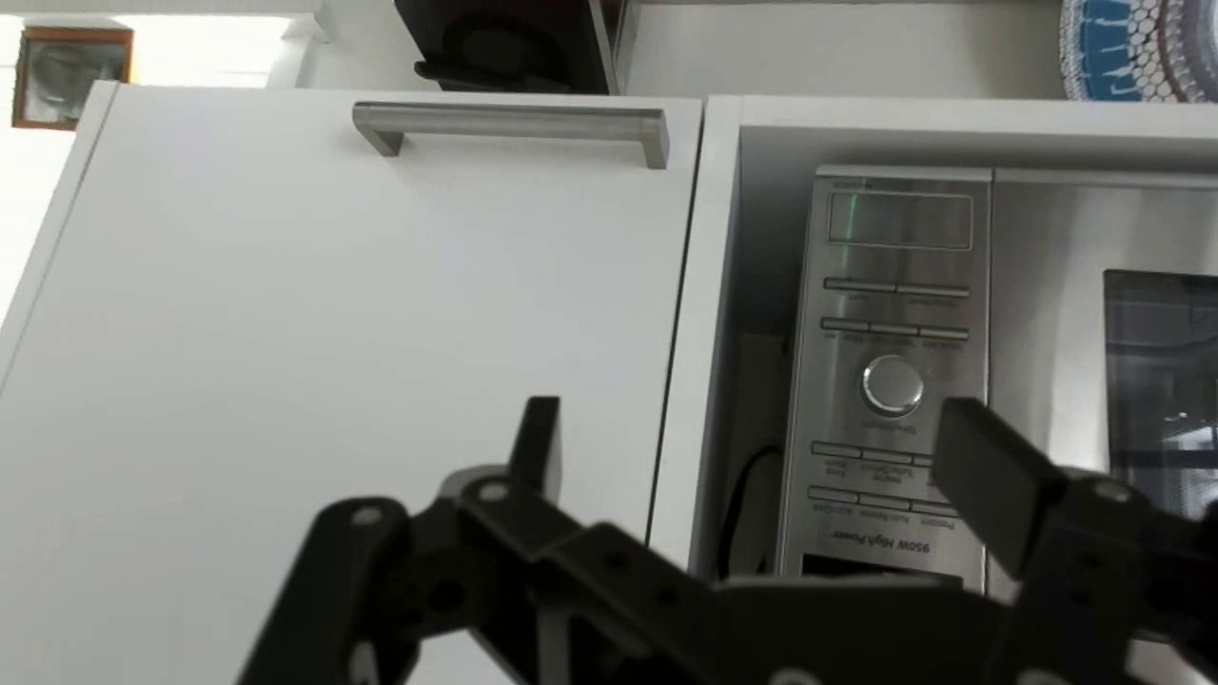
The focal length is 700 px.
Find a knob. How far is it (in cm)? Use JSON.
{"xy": [892, 384], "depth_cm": 32.5}
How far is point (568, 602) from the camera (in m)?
0.090
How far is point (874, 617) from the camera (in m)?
0.089
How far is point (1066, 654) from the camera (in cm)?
7.3
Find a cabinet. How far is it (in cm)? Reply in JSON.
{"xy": [332, 304], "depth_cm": 38.2}
